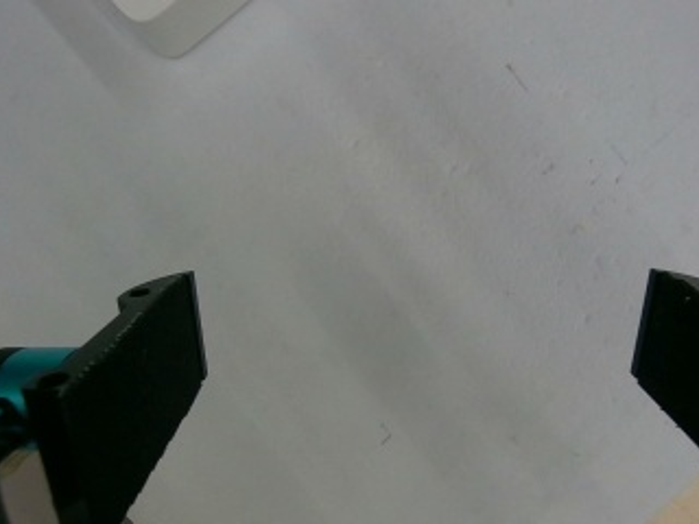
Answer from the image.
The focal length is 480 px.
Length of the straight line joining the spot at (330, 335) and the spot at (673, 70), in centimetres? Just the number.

18.1

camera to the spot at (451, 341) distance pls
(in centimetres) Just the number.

19.3

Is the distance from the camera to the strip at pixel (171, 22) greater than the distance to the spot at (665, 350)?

Yes

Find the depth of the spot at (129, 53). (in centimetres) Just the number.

19.0

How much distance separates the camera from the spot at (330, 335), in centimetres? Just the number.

19.2

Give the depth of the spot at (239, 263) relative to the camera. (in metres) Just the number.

0.192

